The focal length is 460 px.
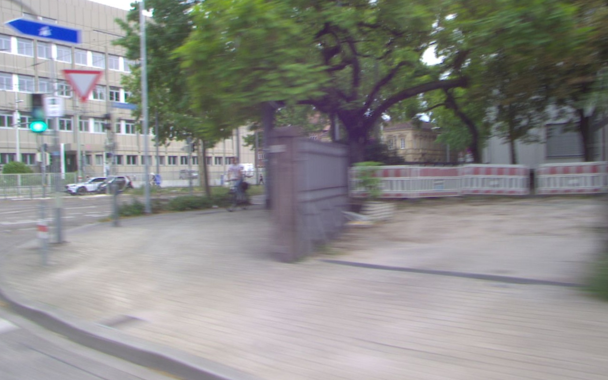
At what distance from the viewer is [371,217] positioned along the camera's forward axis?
36.2 ft

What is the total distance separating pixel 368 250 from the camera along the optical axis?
761 centimetres

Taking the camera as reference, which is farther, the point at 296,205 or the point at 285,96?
the point at 285,96

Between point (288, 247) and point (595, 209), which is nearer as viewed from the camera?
point (288, 247)

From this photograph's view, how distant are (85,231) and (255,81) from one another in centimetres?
584

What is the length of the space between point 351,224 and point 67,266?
581cm

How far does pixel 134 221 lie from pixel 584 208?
12535 millimetres

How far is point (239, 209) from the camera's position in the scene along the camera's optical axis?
1742 cm

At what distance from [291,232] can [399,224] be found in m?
3.97

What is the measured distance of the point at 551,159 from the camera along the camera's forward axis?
1249 inches

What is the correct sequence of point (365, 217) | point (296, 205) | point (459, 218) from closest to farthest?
point (296, 205) → point (459, 218) → point (365, 217)

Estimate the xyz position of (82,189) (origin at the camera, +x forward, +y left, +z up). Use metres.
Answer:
(39.92, 18.80, 0.08)

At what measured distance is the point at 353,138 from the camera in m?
17.7

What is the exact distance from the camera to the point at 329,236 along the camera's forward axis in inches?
321

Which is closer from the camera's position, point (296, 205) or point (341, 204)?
point (296, 205)

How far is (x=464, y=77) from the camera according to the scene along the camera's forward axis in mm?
15083

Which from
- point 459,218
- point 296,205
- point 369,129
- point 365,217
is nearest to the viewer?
point 296,205

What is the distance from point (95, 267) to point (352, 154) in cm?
1184

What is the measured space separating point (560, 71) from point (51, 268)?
683 inches

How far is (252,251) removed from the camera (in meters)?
7.90

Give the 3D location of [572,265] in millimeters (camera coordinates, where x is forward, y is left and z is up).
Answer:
(5999, -3587, -972)

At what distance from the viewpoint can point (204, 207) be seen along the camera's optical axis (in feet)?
62.3

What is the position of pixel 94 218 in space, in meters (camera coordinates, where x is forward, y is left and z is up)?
(16.44, 7.32, -0.97)
